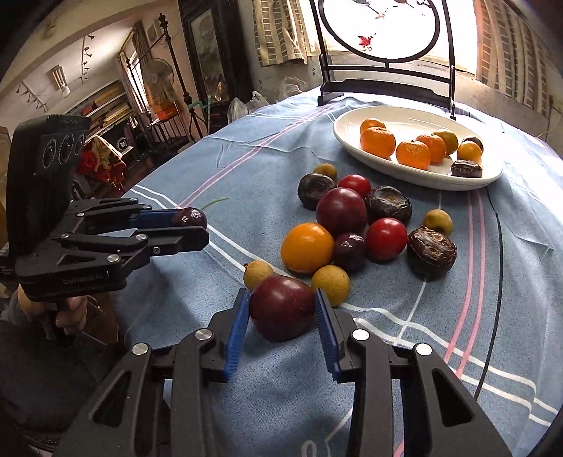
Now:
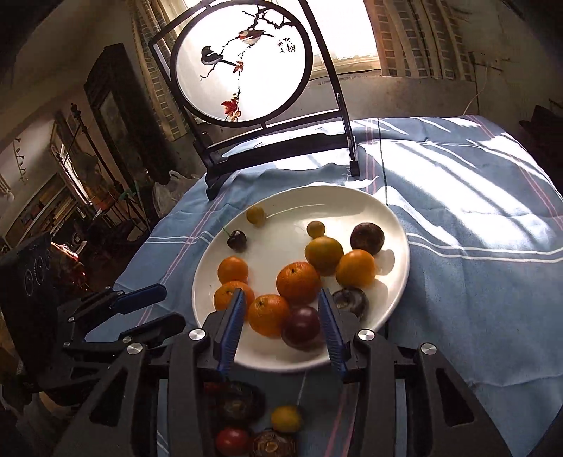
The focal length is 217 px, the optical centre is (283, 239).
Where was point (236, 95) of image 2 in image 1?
[372, 35]
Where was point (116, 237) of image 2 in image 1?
[165, 148]
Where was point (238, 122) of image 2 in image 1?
[367, 54]
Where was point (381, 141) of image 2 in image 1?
[469, 118]
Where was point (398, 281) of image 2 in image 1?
[497, 166]
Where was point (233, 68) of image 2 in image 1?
[376, 15]
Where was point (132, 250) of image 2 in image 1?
hidden
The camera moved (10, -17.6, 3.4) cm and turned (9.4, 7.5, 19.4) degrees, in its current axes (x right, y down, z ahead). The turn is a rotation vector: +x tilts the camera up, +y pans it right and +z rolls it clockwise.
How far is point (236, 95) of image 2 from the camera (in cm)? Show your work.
In image 1: (372, 35)
Lens distortion: too large to triangulate
Depth by eye ≈ 37.2 cm
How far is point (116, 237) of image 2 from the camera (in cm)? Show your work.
In image 1: (165, 148)
Lens distortion: too large to triangulate
Depth by eye ≈ 244.8 cm
